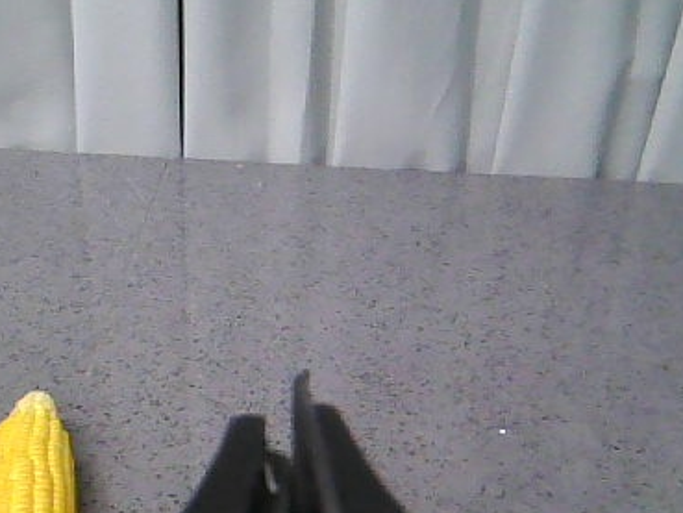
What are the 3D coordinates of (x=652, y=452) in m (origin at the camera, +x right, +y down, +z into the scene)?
(0.161, 0.102, 0.495)

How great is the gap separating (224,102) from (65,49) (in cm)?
13.9

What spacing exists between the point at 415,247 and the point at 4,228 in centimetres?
29.9

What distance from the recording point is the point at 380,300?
1.973ft

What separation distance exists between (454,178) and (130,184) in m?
0.27

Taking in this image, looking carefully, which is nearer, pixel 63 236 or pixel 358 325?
pixel 358 325

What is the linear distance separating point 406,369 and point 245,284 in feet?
0.43

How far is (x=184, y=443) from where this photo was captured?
0.47 m

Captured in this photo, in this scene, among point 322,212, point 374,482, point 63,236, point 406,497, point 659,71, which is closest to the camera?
point 374,482

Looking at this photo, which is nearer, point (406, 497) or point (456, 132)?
point (406, 497)

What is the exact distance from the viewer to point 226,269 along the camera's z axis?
2.035 feet

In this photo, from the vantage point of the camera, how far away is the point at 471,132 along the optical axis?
781 mm

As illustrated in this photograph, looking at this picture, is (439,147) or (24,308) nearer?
(24,308)

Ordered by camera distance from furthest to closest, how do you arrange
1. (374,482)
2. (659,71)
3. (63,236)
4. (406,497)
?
1. (659,71)
2. (63,236)
3. (406,497)
4. (374,482)

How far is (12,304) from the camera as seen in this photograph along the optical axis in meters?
0.56

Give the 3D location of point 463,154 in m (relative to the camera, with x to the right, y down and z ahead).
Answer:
(0.104, -0.088, 0.791)

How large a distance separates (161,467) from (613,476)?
0.743ft

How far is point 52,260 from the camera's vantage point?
2.013ft

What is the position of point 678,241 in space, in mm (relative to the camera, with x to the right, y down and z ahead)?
(251, -12, 710)

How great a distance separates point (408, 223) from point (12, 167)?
327 mm

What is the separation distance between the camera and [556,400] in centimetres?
52.5

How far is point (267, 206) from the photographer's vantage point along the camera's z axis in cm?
70.9

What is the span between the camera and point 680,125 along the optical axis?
77.5cm
